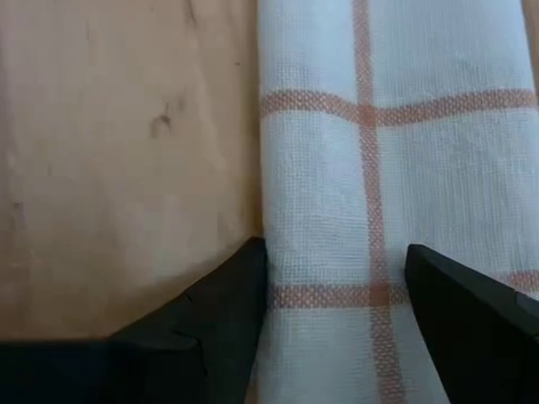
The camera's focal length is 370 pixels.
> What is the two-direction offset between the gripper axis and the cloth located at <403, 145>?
0.8 inches to the right, 1.2 inches up
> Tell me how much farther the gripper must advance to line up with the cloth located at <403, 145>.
0.8 inches
